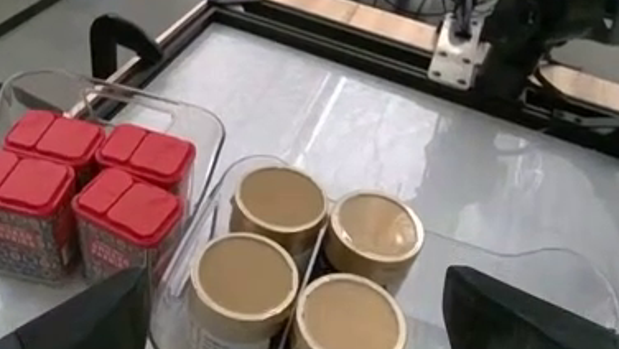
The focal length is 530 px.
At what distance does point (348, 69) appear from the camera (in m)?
0.676

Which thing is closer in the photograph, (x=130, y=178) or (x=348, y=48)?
(x=130, y=178)

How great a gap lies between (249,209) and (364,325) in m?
0.096

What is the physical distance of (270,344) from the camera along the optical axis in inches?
11.43

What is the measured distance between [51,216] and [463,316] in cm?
30.2

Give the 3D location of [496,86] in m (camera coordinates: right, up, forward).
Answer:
(0.215, 0.101, 0.650)

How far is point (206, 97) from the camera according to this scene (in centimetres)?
57.8

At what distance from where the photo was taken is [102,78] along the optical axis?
2.061 ft

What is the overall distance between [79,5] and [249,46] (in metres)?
2.104

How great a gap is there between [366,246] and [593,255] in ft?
1.009

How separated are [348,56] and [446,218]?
263mm

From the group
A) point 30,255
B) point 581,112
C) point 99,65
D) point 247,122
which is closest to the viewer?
point 30,255

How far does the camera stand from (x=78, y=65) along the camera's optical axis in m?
2.072

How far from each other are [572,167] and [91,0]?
2423mm

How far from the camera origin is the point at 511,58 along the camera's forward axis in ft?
2.058

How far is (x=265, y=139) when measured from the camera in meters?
0.550

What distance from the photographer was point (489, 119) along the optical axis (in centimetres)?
65.5

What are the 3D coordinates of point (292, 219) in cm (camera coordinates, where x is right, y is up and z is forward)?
(-1.1, -2.7, 32.0)

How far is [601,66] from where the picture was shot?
8.017ft

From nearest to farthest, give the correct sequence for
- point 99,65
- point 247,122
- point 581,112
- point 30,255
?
point 30,255 → point 247,122 → point 99,65 → point 581,112

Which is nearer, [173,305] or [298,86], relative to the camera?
[173,305]

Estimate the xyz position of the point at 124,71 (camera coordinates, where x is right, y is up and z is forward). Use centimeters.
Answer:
(-20.2, 11.2, 56.9)

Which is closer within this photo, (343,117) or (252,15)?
(343,117)
